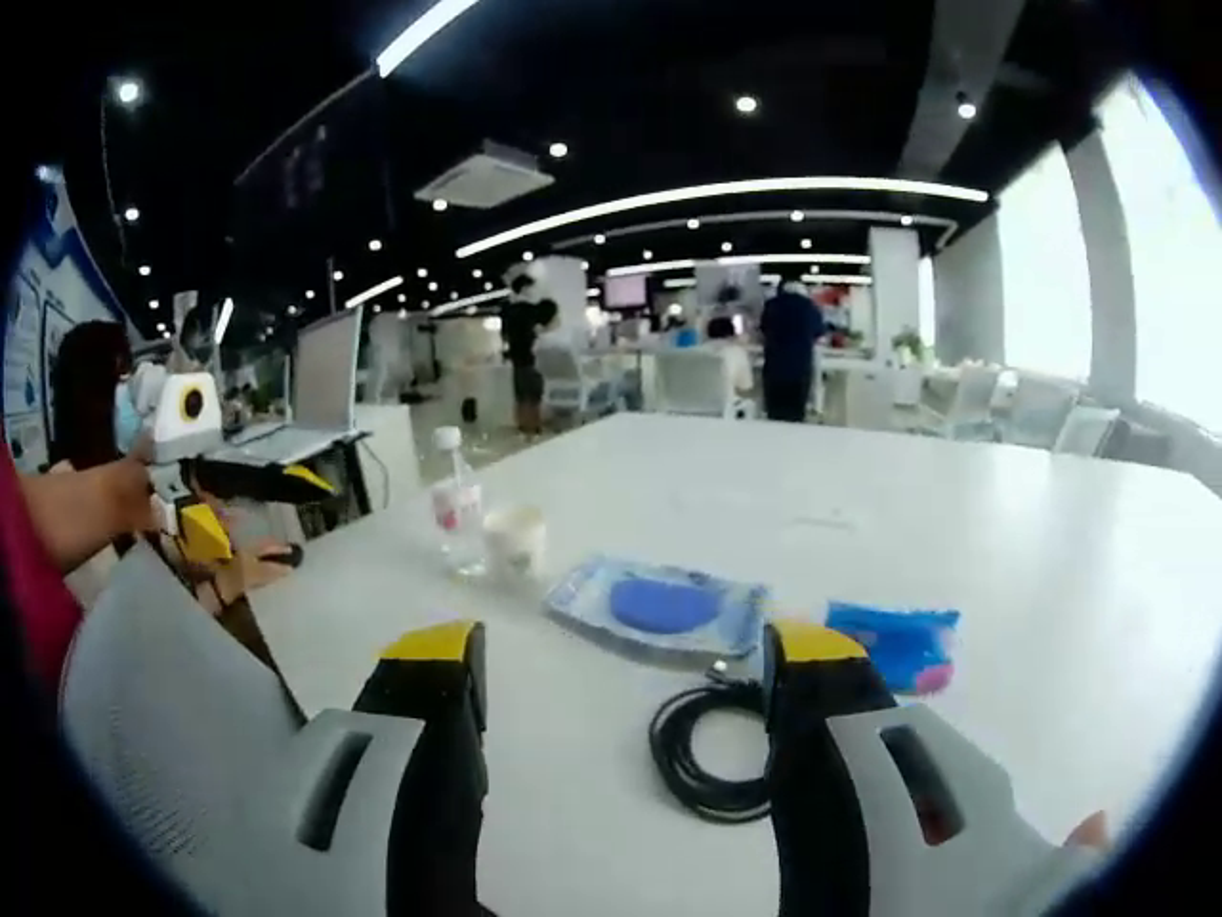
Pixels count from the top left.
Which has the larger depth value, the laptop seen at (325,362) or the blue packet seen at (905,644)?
laptop
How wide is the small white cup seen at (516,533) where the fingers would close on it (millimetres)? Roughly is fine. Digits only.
63
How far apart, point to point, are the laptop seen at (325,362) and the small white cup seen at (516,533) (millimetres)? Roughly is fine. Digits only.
662
